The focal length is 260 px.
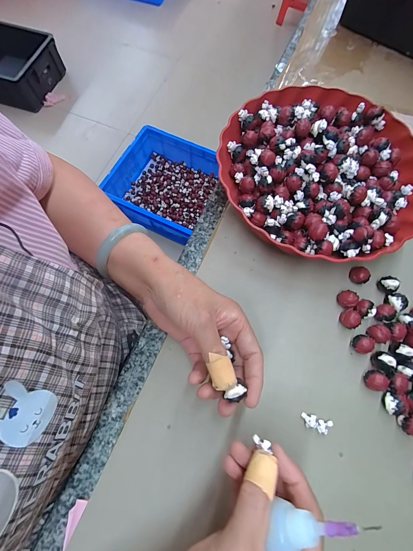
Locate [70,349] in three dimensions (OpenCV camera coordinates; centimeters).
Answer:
(-9.6, 5.3, 18.2)

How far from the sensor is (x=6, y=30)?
139.2cm

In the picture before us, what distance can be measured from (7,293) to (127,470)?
0.660 feet

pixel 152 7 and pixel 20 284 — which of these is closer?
pixel 20 284

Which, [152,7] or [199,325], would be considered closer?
[199,325]

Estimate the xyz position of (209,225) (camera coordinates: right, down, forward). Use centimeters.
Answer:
(0.4, -6.5, 33.4)

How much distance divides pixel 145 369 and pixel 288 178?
26.8 cm

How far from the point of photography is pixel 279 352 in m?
0.28

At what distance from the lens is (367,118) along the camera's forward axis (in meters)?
0.33

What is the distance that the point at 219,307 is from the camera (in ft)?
0.74

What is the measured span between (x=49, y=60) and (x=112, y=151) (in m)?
0.59

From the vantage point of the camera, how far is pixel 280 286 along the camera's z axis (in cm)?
29.6

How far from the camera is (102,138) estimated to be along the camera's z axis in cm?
140.1

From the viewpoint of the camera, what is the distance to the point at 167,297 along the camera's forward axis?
0.709 feet

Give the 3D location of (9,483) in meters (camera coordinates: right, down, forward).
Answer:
(-0.113, 0.119, 0.148)

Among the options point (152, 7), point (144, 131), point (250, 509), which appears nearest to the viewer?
point (250, 509)

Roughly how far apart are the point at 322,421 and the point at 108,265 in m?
0.26

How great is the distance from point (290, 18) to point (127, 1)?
1154 millimetres

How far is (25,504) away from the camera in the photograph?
6.17 inches

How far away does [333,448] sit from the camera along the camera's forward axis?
0.817ft

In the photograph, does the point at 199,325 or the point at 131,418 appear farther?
the point at 131,418

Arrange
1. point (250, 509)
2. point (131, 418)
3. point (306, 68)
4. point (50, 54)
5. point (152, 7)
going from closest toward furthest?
1. point (250, 509)
2. point (131, 418)
3. point (306, 68)
4. point (50, 54)
5. point (152, 7)

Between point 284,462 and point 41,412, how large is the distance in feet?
0.55
